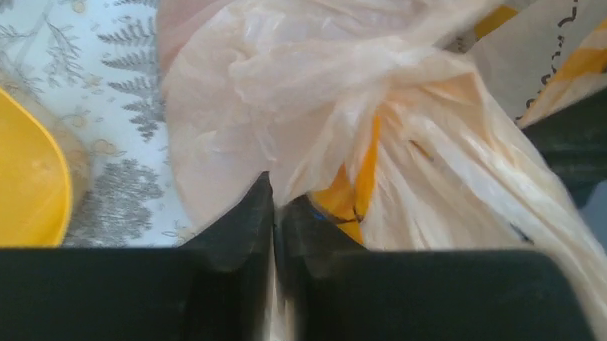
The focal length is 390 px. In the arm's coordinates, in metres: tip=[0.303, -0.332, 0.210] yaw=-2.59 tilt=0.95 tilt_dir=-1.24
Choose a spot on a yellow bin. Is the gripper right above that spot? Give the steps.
Yellow bin: at (20, 174)
Spot straight below the gripper: (215, 165)
Gap right in the image ≈ -0.144 m
Gap up in the image ≈ -0.005 m
Image right, in the arm's axes = (cos(yaw), sin(yaw)) = (cos(-2.59), sin(-2.59)) = (-0.852, -0.524)
Image up, in the arm's axes = (-sin(yaw), cos(yaw)) = (0.524, -0.852)
Move = gap right × image right + gap up × image up = -0.144 × (-0.852, -0.524) + (-0.005) × (0.524, -0.852) = (0.120, 0.080) m
Goal = tip + move = (0.303, -0.332) + (0.120, 0.080) = (0.423, -0.252) m
Distance to move = √(0.120² + 0.080²) = 0.144 m
Lined up (within 0.02 m)? 0.144 ≥ 0.02, so no
